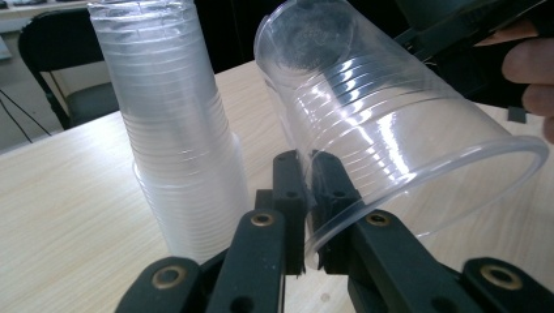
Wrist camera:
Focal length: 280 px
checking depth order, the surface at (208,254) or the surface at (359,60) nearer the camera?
surface at (359,60)
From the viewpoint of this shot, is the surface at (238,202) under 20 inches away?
yes
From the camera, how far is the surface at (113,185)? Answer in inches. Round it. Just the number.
12
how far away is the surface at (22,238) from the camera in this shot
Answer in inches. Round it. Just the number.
10
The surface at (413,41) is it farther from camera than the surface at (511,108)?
no
